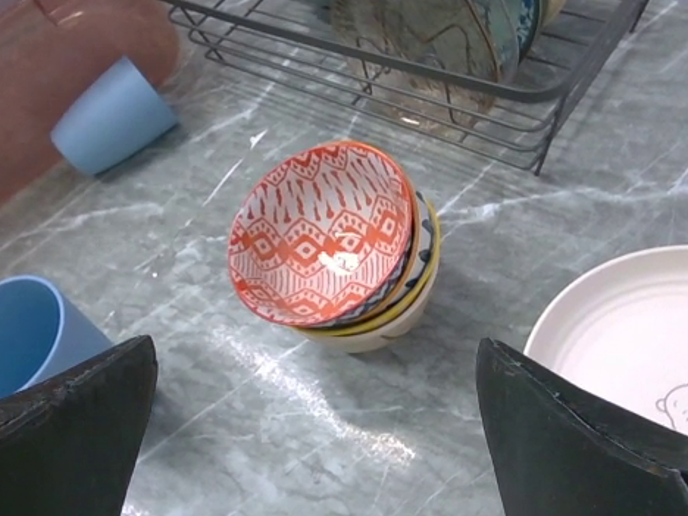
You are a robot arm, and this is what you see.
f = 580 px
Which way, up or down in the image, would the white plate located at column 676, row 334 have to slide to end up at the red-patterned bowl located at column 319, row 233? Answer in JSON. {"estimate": "up"}
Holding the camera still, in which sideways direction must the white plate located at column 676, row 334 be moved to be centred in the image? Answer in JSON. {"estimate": "left"}
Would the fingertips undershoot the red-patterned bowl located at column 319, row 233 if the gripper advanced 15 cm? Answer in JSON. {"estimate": true}
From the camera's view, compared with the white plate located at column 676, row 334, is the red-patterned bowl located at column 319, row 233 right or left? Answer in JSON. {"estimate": "left"}
